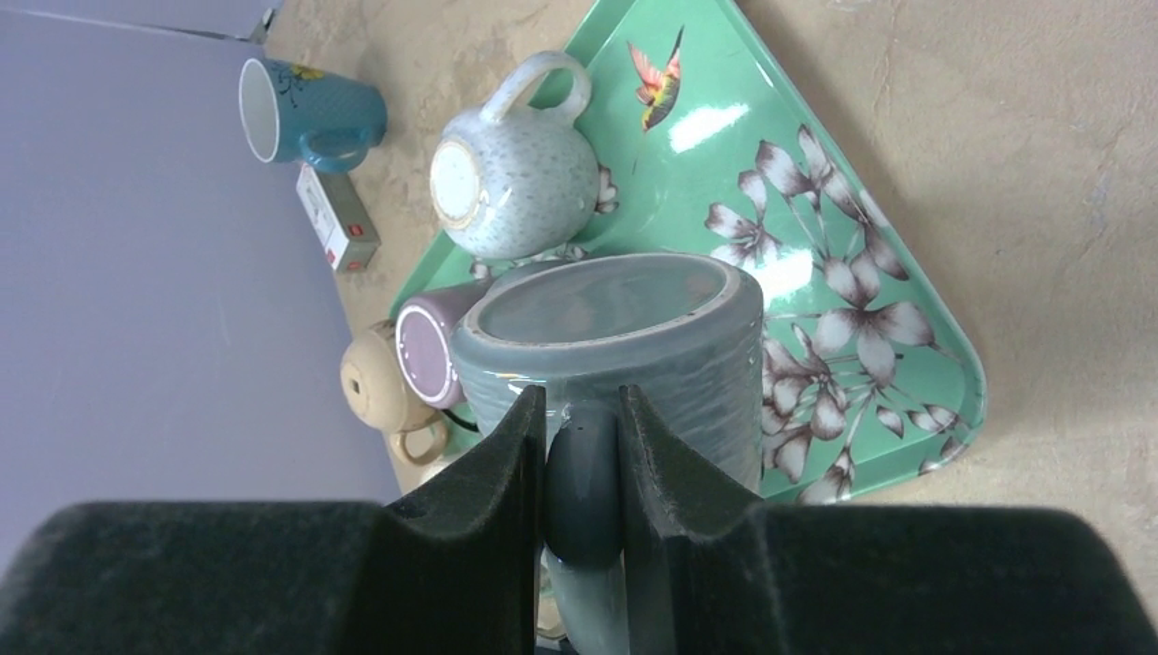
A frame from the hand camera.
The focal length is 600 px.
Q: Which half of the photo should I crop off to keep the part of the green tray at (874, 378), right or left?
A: Left.
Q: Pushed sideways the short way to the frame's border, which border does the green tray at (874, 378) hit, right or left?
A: Right.
